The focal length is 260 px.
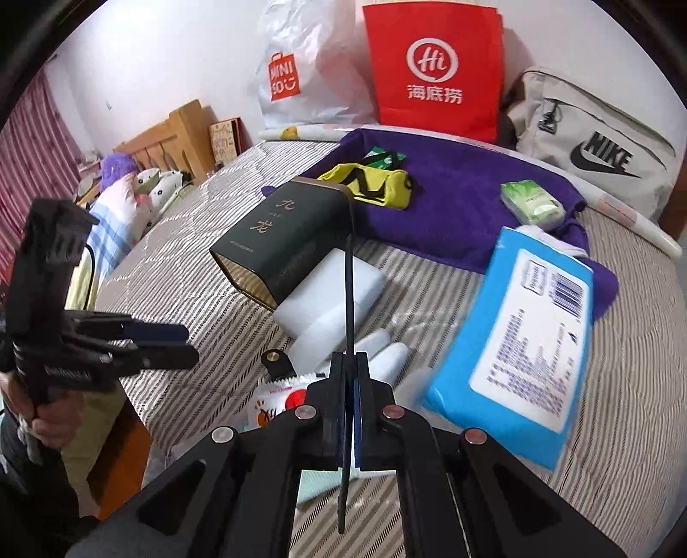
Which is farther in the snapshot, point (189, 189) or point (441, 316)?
point (189, 189)

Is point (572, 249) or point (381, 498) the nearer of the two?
point (381, 498)

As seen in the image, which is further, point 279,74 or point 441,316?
point 279,74

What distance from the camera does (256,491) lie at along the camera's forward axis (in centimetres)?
4.5

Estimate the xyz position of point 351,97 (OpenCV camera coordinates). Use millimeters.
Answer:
(4, -369, 405)

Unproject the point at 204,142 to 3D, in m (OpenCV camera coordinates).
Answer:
(-0.543, -0.561, 0.773)

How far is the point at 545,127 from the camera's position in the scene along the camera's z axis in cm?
26.5

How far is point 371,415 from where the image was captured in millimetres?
78

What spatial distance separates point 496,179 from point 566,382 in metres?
0.300

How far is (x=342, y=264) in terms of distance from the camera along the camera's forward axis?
214 mm

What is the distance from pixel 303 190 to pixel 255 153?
1.164ft

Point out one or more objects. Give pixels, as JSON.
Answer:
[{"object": "thin black strap", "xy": [350, 296]}]

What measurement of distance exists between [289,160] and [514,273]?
0.418 meters

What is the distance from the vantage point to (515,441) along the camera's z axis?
96mm

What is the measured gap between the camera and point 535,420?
0.098 metres

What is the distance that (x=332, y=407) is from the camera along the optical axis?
82 millimetres

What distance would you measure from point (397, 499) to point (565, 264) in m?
0.206

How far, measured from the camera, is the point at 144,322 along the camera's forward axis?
173 millimetres
